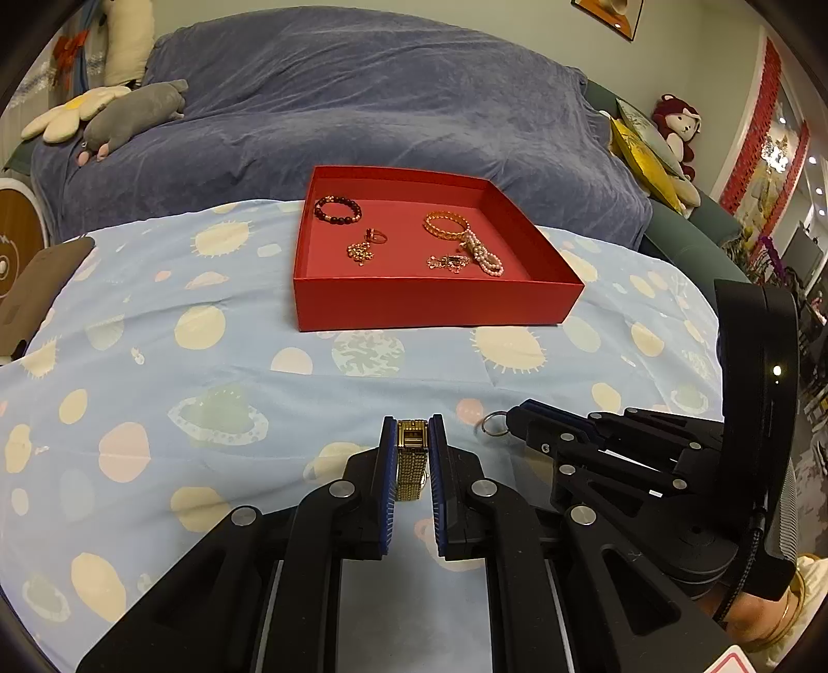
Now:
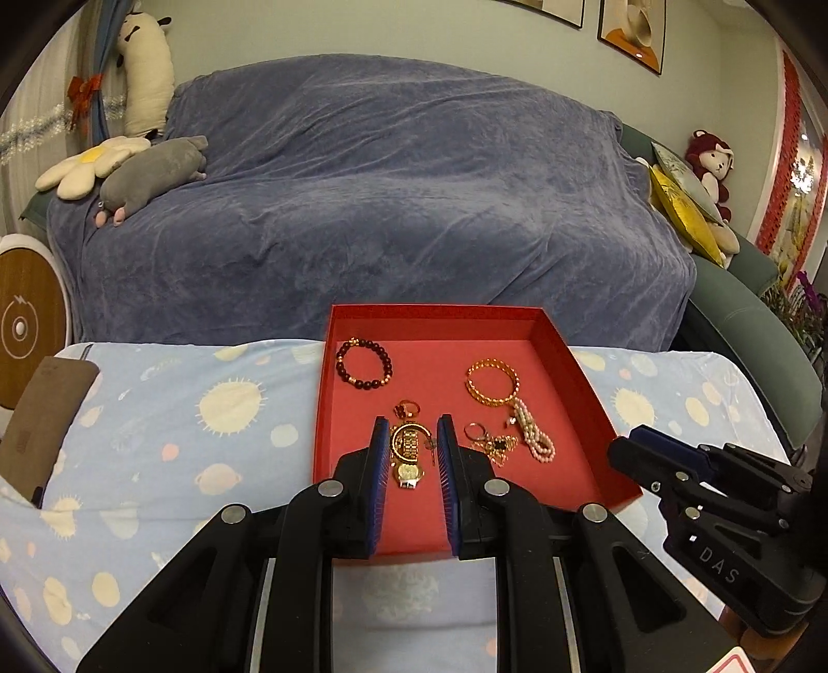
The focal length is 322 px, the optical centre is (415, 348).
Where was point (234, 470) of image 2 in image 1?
[222, 274]
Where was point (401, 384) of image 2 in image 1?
[370, 222]
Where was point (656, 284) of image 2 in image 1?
[610, 214]
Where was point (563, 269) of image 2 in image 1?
[518, 189]
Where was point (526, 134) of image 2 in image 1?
[490, 80]
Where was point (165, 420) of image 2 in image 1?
[161, 256]
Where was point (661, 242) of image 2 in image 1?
[617, 180]
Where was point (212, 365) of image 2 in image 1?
[207, 217]
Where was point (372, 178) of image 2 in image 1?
[343, 110]
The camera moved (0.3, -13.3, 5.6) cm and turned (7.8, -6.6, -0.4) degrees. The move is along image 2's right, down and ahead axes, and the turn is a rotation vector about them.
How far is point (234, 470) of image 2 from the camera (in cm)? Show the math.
Match in image 1: (222, 274)
Lens distortion: too large to triangulate
Depth by eye ~ 21.9 cm
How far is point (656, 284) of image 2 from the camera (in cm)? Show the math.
Match in image 1: (610, 214)
Lens distortion: too large to triangulate
Depth by eye ~ 81.7 cm
